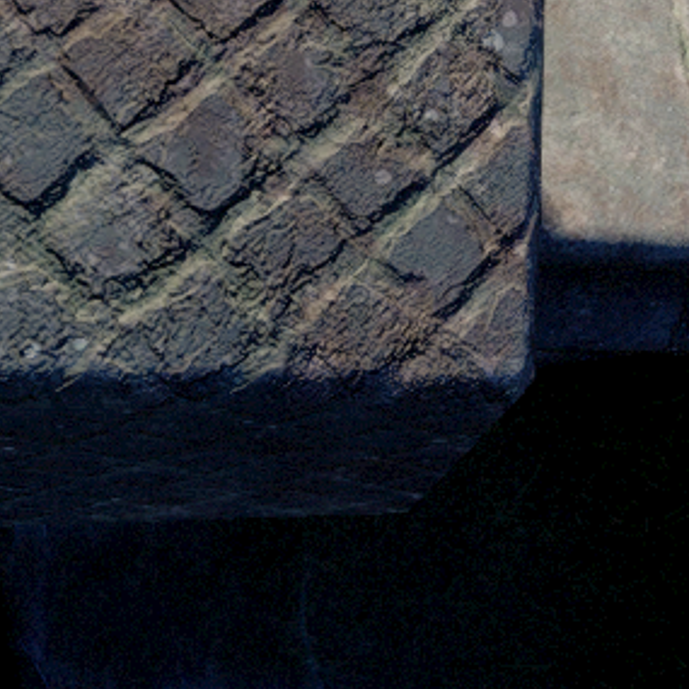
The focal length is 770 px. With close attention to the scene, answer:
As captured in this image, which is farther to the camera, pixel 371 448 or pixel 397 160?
pixel 371 448

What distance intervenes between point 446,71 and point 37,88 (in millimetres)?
618

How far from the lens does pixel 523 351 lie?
1270 millimetres

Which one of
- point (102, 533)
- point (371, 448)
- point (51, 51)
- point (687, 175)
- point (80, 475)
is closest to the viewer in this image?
point (51, 51)

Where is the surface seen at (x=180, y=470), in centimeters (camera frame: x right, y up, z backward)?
(-32, -24, -169)

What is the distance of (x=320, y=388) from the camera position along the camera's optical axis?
4.11ft

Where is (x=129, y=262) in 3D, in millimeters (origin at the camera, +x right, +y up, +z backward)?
(-310, 131, -1202)

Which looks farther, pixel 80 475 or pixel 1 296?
pixel 80 475

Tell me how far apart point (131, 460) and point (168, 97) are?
2.37 feet

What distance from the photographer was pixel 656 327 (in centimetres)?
229

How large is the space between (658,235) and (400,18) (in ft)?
3.60

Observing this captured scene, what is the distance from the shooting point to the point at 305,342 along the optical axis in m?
1.23

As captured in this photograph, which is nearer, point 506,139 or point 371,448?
point 506,139

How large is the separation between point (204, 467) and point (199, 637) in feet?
7.50

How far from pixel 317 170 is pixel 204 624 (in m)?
2.90

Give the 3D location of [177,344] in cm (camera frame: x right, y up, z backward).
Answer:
(-24, 1, -122)

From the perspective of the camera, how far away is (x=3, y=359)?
1199mm

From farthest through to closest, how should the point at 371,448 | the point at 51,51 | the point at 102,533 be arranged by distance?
the point at 102,533 > the point at 371,448 > the point at 51,51

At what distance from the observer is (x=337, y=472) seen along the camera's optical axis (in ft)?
5.81

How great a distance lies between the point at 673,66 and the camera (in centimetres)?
217

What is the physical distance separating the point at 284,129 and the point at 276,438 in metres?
0.57

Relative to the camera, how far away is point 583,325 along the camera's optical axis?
2.27 metres

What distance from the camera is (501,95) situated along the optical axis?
4.04 ft
